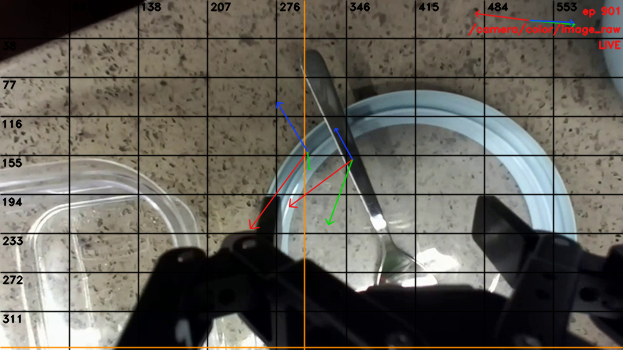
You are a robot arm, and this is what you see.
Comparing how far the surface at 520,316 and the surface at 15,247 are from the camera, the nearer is the surface at 520,316.
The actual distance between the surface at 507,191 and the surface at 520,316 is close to 6.7 inches.
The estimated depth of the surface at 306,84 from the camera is 8.7 inches.
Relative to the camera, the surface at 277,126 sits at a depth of 8.7 inches.
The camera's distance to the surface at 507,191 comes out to 8.9 inches.
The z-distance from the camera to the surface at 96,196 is 8.6 inches.
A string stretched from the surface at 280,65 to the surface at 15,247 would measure 7.8 inches.
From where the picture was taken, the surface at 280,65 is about 8.6 inches away.
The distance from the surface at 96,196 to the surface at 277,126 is 4.7 inches.
